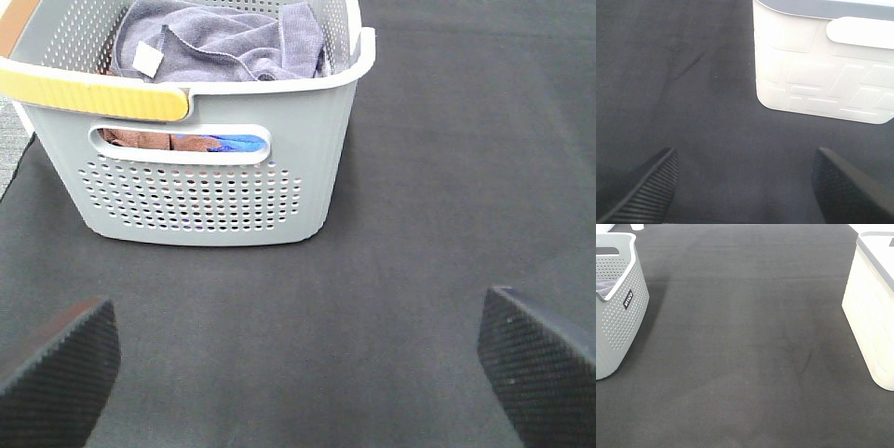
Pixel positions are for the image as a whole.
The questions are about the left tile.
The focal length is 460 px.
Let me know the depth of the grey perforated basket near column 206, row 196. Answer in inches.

14.1

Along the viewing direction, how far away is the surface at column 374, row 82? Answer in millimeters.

599

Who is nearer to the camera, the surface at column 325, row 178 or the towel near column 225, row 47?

surface at column 325, row 178

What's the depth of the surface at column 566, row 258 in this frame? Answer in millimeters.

435

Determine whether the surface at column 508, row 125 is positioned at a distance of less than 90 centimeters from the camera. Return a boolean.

True

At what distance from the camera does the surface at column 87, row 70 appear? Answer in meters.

0.438

